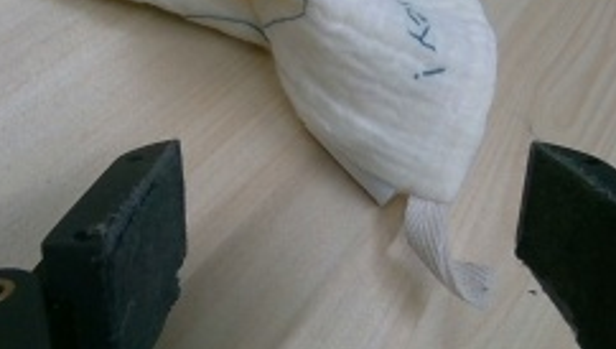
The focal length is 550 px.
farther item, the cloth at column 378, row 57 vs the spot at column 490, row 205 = the spot at column 490, row 205
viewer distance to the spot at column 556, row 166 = 9.2 cm
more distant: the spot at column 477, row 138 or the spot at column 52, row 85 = the spot at column 477, row 138
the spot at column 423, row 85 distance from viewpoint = 13.6 cm
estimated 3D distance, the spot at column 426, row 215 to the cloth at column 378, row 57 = 4.7 cm
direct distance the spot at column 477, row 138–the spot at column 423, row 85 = 2.5 cm
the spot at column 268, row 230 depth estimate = 13.9 cm
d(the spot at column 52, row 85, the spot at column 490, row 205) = 12.8 cm
